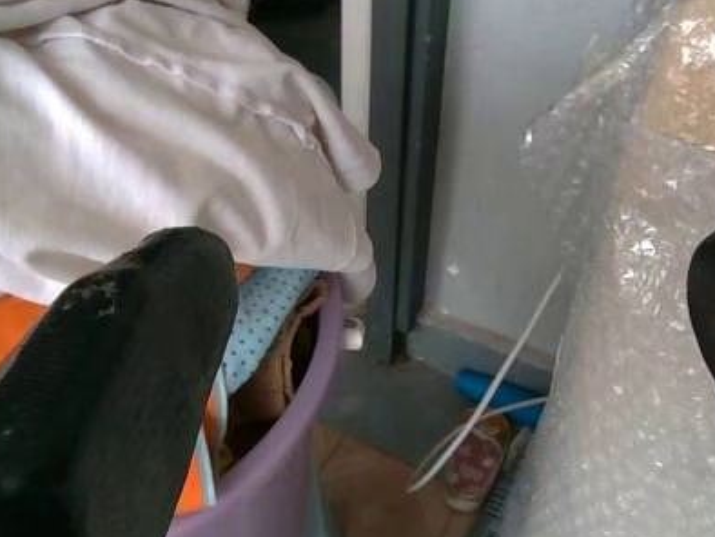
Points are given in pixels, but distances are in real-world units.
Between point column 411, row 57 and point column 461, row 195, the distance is 21.4 cm.
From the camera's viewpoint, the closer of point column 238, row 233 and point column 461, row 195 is point column 238, row 233.
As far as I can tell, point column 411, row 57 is 85.5 cm from the camera.
